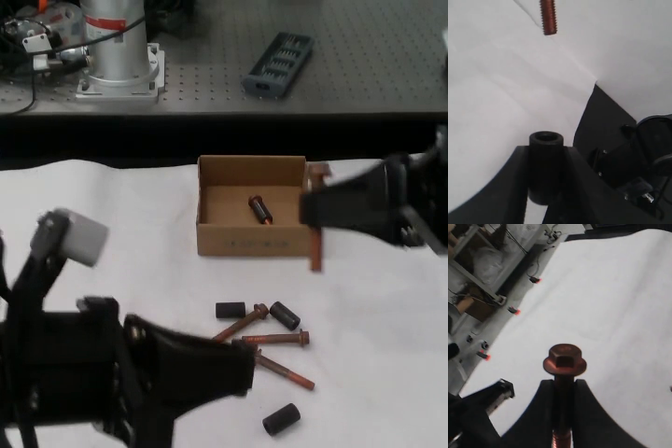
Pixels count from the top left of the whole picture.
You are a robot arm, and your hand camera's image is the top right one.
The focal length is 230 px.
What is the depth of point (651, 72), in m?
0.621
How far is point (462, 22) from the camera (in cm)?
51.5
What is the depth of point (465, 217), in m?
0.060
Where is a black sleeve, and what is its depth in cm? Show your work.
Pixel: (546, 168)
Endpoints: (546, 131), (546, 205)
Size in pixels = 205 - 131 = 74 px
True size ~ 3.4 cm
Distance = focal length * true size / size in pixels = 230 * 3.4 / 74 = 10.6 cm
